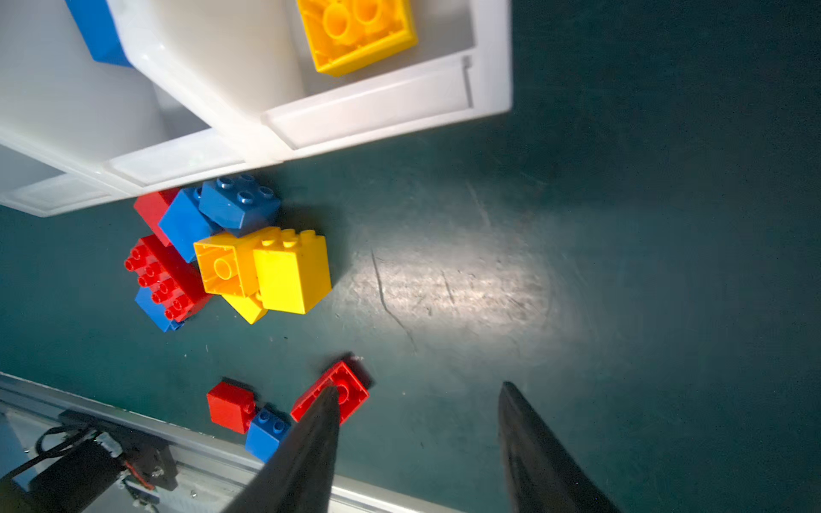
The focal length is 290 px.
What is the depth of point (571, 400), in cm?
17.8
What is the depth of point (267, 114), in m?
0.129
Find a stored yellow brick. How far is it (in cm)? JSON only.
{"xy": [289, 255], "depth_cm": 16.9}
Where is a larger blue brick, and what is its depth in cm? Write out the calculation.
Location: (269, 428)
Opposite edges: (252, 454), (277, 415)
Span in the image = sqrt((277 - 252)^2 + (454 - 415)^2) = 46 px
Actual span: about 4.3 cm
Distance from the camera = focal length * actual span / span in the image = 290 * 4.3 / 46 = 27.1 cm
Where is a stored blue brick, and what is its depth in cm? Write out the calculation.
Location: (237, 204)
Opposite edges: (222, 227), (254, 180)
Span in the image = sqrt((254 - 222)^2 + (227 - 180)^2) = 57 px
Actual span: about 3.5 cm
Distance from the camera = focal length * actual span / span in the image = 290 * 3.5 / 57 = 17.8 cm
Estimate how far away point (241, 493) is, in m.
0.062
